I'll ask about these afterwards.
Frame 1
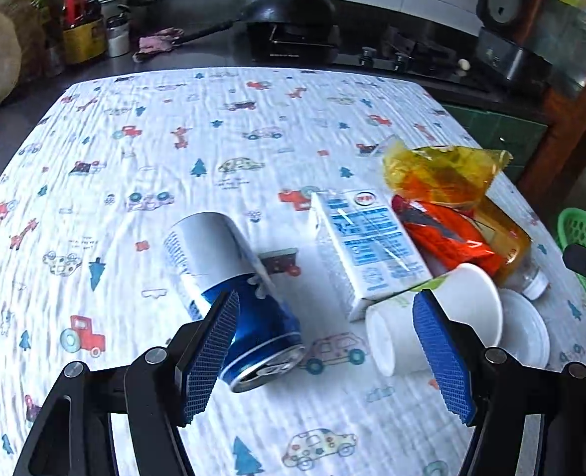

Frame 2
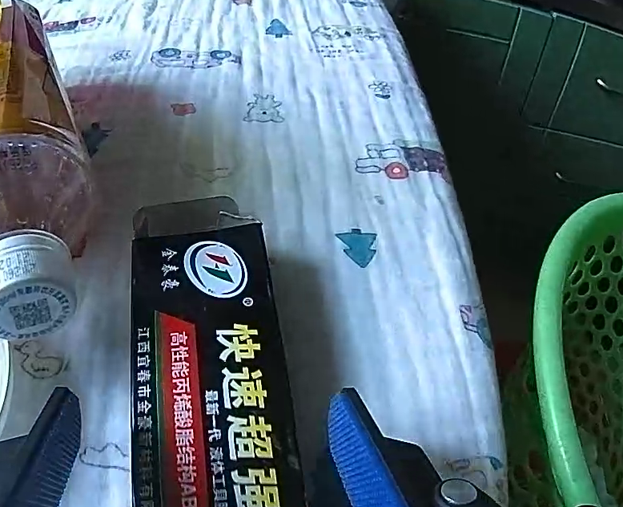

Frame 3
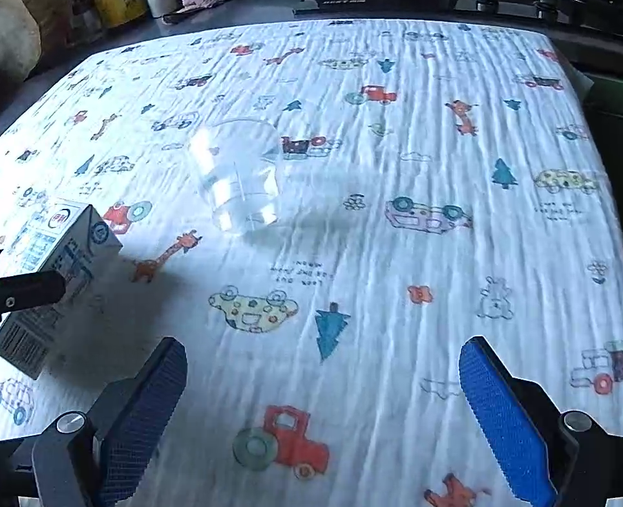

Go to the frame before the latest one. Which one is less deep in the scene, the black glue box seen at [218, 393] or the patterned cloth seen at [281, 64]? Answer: The black glue box
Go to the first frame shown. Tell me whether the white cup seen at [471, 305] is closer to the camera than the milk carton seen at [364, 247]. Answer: Yes
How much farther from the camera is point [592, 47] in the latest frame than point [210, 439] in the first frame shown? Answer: 0.236 meters
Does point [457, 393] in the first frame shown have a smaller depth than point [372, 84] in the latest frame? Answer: Yes
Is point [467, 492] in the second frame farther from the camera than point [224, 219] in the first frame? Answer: No
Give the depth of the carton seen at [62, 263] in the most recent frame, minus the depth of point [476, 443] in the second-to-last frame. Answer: 0.051 meters
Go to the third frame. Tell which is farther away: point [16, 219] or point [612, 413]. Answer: Point [16, 219]
